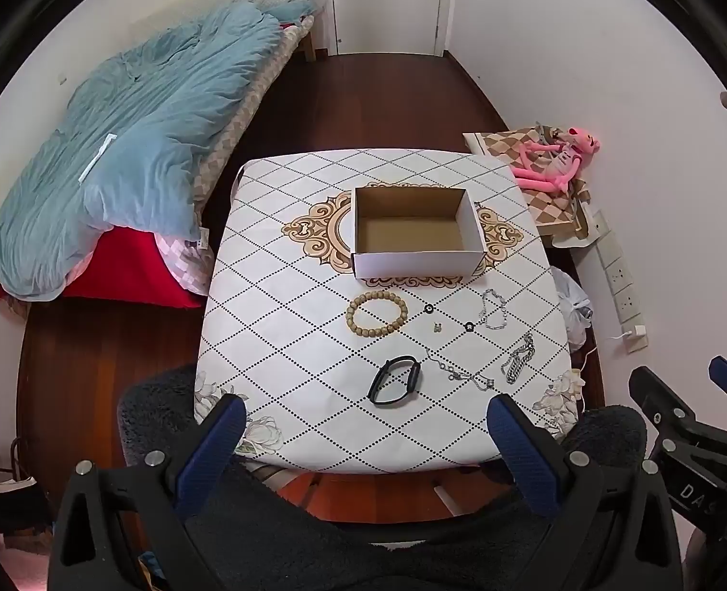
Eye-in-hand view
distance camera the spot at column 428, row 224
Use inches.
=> It's about 18.5 inches away.
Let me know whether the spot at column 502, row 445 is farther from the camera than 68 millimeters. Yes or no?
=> Yes.
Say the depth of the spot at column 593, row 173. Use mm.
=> Somewhere near 670 millimeters.
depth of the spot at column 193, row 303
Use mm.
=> I'd estimate 683 millimeters.
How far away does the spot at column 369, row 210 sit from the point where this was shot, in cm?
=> 46.0 centimeters or so.
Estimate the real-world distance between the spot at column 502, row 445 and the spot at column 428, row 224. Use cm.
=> Close to 42.1 centimeters.
